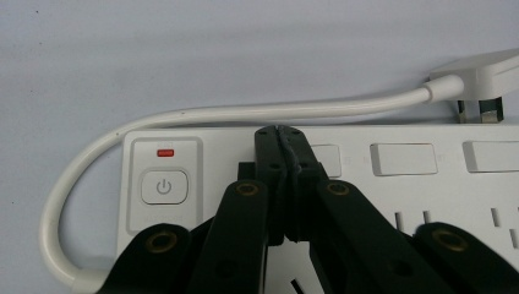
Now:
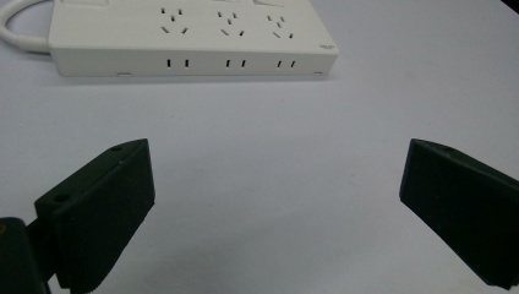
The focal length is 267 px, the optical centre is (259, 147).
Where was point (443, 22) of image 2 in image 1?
out of view
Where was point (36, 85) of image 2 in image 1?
out of view
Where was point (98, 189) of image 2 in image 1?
on the gripper
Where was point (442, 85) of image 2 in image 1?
out of view
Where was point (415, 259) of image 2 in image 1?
out of view
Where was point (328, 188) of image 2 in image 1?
out of view
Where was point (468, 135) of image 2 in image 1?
out of view
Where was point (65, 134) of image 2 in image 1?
out of view
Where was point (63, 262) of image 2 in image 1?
on the gripper
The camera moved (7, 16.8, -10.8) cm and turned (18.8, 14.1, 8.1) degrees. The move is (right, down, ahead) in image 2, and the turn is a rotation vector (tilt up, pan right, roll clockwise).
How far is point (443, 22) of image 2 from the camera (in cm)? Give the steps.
Same point in image 1: out of view, so can't triangulate
Estimated depth ≈ 37.9 cm
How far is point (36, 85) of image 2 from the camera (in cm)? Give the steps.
Same point in image 1: out of view, so can't triangulate
Estimated depth ≈ 16.9 cm
